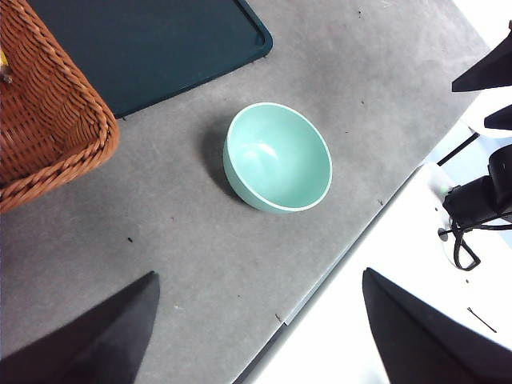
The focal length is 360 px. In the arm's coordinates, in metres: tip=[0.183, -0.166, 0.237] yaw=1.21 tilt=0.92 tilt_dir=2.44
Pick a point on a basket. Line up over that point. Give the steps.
Basket: pixel (40, 113)
Going straight down, the gripper lands at: (158, 344)
Offset right in the image ≈ -0.126 m
Offset up in the image ≈ 0.174 m
Image right, in the arm's axes = (cos(yaw), sin(yaw)) = (cos(1.21), sin(1.21)) = (0.353, 0.936)
Image up, in the arm's axes = (-sin(yaw), cos(yaw)) = (-0.936, 0.353)
Move = offset right * image right + offset up * image up = -0.126 * (0.353, 0.936) + 0.174 * (-0.936, 0.353) = (-0.207, -0.057) m
Goal = tip + move = (0.183, -0.166) + (-0.207, -0.057) = (-0.024, -0.223) m
Distance to move = sqrt((-0.207)^2 + (-0.057)^2) = 0.215 m
Already lined up (within 0.02 m)? 0.215 >= 0.02, so no
